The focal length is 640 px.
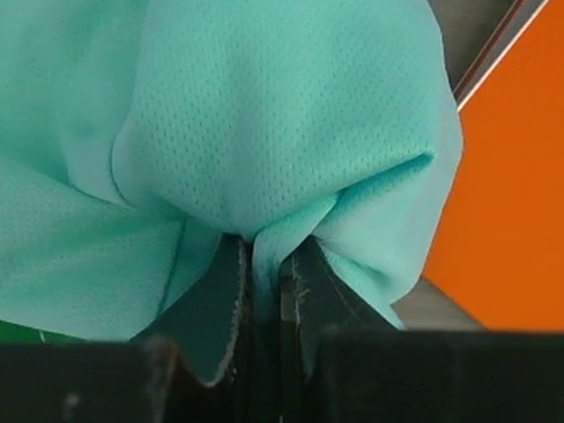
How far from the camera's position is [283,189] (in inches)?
4.52

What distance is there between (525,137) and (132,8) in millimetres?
394

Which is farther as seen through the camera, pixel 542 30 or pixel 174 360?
pixel 542 30

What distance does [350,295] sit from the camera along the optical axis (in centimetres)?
9.8

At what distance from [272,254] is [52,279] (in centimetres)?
5.0

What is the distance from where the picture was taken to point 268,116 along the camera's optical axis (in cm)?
11.6

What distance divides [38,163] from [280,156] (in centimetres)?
5.5

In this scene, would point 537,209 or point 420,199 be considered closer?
point 420,199

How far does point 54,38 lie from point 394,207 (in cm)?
8.0

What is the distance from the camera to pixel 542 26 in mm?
452

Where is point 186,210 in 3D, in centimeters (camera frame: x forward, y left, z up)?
(12.2, 1.8, 0.0)

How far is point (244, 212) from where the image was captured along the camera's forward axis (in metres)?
0.116

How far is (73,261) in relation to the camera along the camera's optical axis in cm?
13.6

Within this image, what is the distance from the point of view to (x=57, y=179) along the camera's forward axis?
0.134 meters

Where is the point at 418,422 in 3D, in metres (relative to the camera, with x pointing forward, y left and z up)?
(0.033, -0.007, -0.010)

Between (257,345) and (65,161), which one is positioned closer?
(257,345)

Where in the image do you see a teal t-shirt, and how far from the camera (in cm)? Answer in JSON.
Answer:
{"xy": [174, 101], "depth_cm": 11.4}

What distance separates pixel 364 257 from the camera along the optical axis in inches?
4.97
